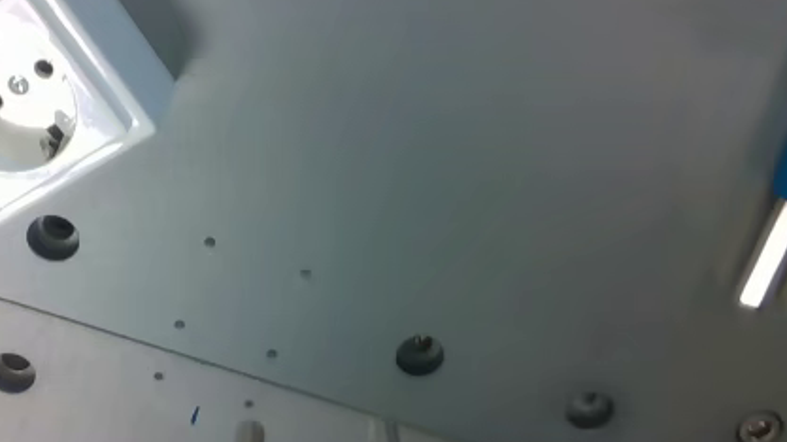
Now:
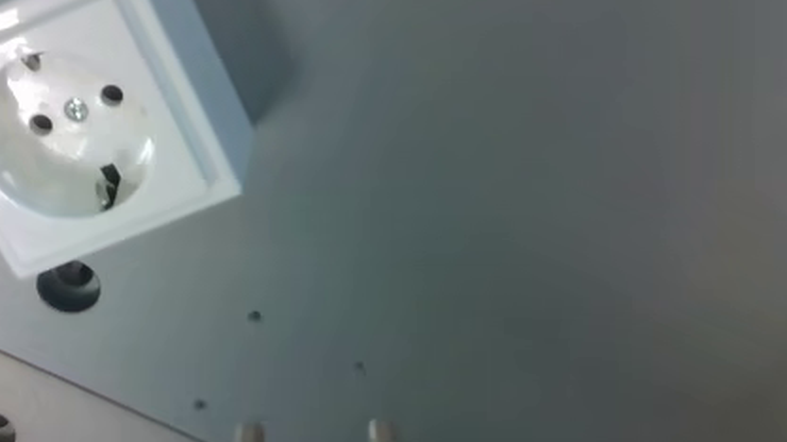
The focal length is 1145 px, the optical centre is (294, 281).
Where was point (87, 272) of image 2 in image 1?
[68, 226]
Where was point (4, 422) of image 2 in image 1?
[26, 363]
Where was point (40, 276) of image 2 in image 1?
[29, 233]
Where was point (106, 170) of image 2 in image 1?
[51, 130]
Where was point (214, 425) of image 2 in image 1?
[194, 341]
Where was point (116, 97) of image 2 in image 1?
[47, 69]
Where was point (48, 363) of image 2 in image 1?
[49, 306]
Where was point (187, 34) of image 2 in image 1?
[96, 11]
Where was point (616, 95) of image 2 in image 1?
[469, 8]
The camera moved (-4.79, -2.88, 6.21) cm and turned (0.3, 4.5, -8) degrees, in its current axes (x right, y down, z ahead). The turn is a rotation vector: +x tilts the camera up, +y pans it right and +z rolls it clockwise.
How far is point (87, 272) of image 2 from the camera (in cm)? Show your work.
Match in image 1: (68, 226)
Lens distortion: small
Corrected for the turn = (68, 226) rotated by (-0.3, -4.5, 8) degrees = (-17, 193)
Shift in x = -17 - 87 = -104 px
Pixels from centre = -17 - 294 = -311 px
Depth = (focal length * move right - pixels from centre * move ahead) / shift = (1145 * (-4.79) - (-311) * 6.21) / (-104) = (-5484.55 - (-1931.31)) / (-104) = -3553.24 / (-104) = 34.2 cm
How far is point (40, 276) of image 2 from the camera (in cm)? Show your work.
Match in image 1: (29, 233)
Lens distortion: small
Corrected for the turn = (29, 233) rotated by (-0.3, -4.5, 8) degrees = (-58, 194)
Shift in x = -58 - 40 = -98 px
Pixels from centre = -58 - 294 = -352 px
Depth = (focal length * move right - pixels from centre * move ahead) / shift = (1145 * (-4.79) - (-352) * 6.21) / (-98) = (-5484.55 - (-2185.92)) / (-98) = -3298.63 / (-98) = 33.7 cm
